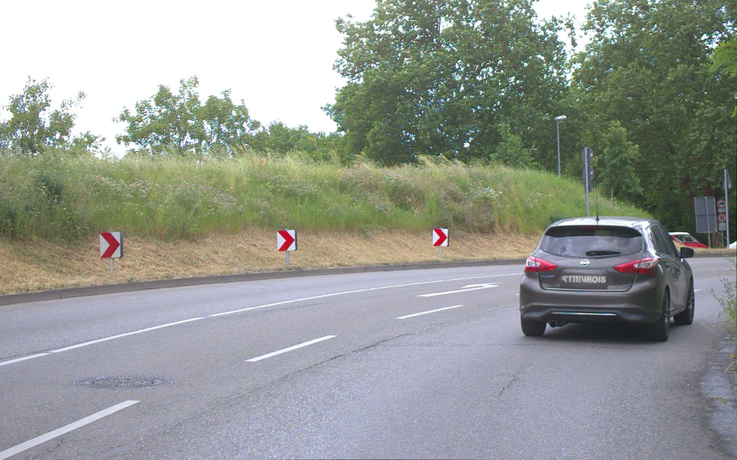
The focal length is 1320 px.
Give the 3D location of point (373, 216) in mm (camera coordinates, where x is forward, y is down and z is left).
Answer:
(39287, -260, -219)

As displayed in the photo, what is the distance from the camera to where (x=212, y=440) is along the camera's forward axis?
8727 mm

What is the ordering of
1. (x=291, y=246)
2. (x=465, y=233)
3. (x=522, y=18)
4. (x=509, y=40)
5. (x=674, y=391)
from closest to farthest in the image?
1. (x=674, y=391)
2. (x=291, y=246)
3. (x=465, y=233)
4. (x=522, y=18)
5. (x=509, y=40)

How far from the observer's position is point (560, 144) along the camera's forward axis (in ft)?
241

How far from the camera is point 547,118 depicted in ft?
225

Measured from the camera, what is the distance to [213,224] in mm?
32799

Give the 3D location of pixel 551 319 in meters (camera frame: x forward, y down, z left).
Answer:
(15.31, 1.09, -2.15)

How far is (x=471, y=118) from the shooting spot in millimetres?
69996

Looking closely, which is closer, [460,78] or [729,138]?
[460,78]

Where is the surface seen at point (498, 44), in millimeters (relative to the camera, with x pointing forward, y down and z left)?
(71849, -9813, -7245)

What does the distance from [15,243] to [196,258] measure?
543 centimetres

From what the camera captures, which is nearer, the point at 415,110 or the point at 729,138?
the point at 415,110

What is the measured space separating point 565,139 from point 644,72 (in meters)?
8.73

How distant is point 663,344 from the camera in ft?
51.0

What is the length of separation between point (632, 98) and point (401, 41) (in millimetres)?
15025

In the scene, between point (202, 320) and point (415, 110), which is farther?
point (415, 110)

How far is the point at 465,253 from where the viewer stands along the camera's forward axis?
4066 centimetres

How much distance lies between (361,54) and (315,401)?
64.2m

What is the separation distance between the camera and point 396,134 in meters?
68.6

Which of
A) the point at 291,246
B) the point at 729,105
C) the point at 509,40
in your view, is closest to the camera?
the point at 291,246

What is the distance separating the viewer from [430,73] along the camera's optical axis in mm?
67881

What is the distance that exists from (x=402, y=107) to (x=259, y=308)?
165 feet

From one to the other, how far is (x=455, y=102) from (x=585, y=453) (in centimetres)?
6155
